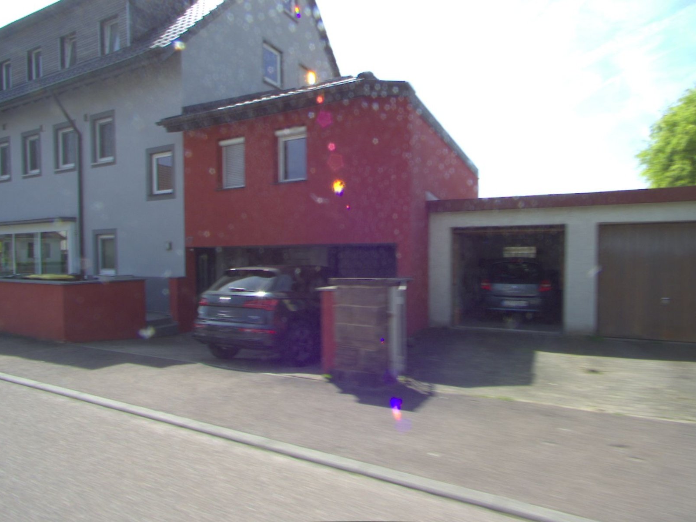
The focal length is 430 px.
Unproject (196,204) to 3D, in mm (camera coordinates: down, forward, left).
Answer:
(-1369, 10988, 3844)

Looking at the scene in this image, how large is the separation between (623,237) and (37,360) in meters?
10.5

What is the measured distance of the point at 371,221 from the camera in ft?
28.1

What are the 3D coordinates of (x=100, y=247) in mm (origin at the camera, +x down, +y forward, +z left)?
(-378, 13045, 7418)

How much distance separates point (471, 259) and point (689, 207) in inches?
235

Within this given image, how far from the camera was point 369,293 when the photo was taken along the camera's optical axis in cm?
509

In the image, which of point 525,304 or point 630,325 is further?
point 525,304

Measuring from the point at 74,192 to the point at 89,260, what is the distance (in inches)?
85.6

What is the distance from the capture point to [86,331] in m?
9.01

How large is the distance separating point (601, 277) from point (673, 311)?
129 centimetres

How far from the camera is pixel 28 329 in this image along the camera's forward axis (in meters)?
9.42

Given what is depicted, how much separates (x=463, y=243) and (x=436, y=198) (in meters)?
2.14

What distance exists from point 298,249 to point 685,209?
8.67 m

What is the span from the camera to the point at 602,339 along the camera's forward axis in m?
7.81

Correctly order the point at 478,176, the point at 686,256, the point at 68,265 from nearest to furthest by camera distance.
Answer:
the point at 686,256 < the point at 478,176 < the point at 68,265

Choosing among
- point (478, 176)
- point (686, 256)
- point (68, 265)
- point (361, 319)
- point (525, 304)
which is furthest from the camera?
point (68, 265)

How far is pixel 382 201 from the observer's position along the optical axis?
331 inches

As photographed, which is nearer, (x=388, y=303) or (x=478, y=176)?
(x=388, y=303)

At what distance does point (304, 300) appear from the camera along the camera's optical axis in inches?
278

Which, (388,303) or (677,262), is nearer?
(388,303)

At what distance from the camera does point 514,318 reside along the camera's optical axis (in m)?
10.5

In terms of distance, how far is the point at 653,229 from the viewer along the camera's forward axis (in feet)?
25.4

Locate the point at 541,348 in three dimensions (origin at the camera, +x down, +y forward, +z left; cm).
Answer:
(147, 732, -338)
